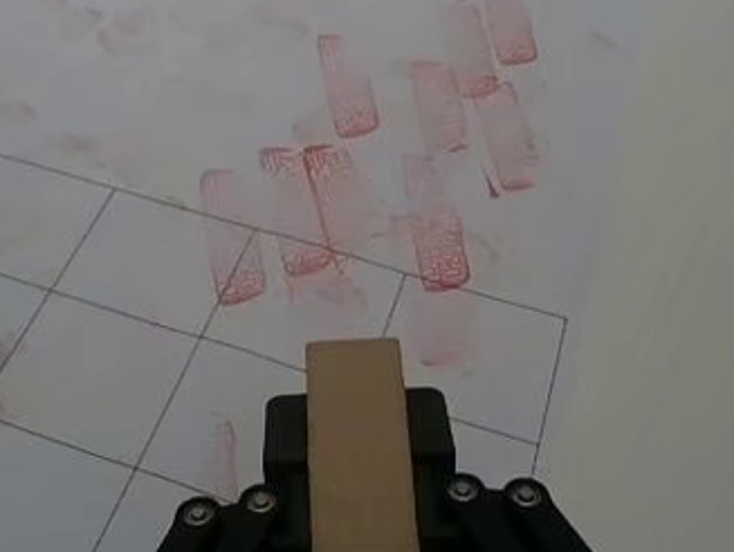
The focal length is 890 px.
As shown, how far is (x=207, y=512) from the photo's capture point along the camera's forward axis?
0.149m

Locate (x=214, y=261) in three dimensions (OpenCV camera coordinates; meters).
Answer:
(-0.038, -0.004, 0.220)

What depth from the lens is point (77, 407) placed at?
19.8cm

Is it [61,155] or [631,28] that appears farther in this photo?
[631,28]

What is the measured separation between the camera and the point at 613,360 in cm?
21.2

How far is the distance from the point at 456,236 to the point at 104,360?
3.62 inches

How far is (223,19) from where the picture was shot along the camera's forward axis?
266mm

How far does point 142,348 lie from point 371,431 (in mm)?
71

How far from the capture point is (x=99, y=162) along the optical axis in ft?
0.770

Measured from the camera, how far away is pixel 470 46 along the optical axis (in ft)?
0.867

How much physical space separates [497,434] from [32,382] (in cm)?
10.5

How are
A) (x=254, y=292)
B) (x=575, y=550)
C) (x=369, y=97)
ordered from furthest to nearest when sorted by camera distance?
(x=369, y=97) > (x=254, y=292) > (x=575, y=550)

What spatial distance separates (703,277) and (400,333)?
0.079 meters

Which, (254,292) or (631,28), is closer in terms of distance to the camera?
(254,292)

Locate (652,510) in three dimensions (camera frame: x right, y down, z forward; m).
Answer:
(0.060, 0.049, 0.194)

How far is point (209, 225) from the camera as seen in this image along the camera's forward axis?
0.741 ft

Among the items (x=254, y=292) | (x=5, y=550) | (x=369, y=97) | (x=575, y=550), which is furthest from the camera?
(x=369, y=97)

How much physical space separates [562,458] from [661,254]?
0.208 ft

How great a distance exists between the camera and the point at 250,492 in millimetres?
153

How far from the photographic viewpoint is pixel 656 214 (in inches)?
9.28

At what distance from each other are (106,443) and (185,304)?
3.8cm

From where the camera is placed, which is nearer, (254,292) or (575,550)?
(575,550)

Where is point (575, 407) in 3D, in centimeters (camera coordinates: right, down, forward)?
(4.7, 2.9, 20.6)
